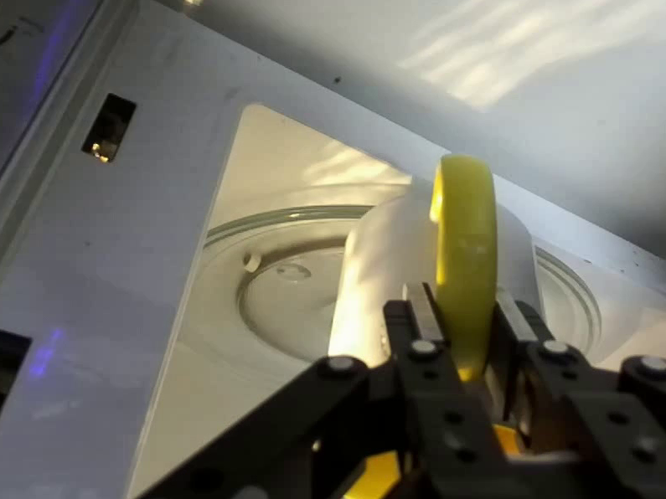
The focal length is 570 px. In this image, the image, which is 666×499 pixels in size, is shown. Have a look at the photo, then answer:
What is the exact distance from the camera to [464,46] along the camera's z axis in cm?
24.8

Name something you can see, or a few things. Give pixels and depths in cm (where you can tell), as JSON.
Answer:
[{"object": "cup", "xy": [372, 279], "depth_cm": 19.4}, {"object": "glass turntable", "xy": [292, 287]}]

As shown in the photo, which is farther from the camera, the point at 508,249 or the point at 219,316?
the point at 219,316

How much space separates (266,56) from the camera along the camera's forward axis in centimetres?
26.4

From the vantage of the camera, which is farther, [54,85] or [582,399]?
[54,85]

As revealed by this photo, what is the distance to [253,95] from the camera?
9.17 inches

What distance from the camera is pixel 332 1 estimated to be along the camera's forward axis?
0.779ft

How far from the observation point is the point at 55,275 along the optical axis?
16.2 centimetres

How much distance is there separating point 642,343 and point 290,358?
23.5 centimetres

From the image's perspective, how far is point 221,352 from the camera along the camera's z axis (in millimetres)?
431

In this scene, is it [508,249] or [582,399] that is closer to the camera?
[582,399]

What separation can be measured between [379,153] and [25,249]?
0.484ft

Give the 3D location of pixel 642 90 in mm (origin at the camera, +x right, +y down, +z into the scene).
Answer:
(139, -71, 256)

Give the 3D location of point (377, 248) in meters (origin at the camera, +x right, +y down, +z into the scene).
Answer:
(0.016, 0.000, 0.202)

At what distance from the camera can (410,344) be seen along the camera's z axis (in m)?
0.127

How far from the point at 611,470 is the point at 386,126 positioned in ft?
0.669

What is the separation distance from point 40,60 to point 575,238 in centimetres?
25.3

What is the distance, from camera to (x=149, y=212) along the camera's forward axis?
7.32 inches
